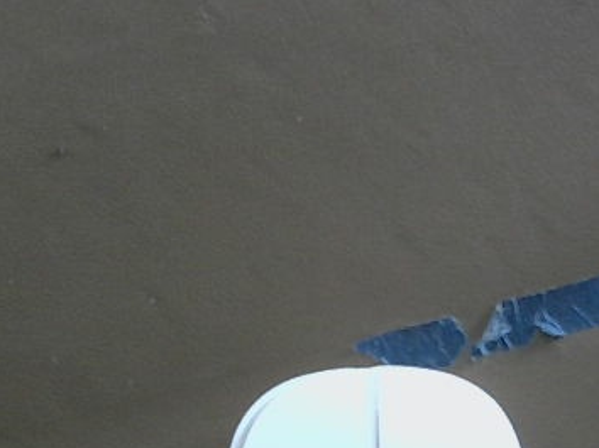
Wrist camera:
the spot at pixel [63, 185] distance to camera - 6.7 in
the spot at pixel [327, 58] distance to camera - 6.6 in
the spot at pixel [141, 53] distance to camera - 6.8 in
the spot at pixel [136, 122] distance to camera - 6.7 in
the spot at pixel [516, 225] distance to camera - 6.3 in
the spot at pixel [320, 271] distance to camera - 6.4 in
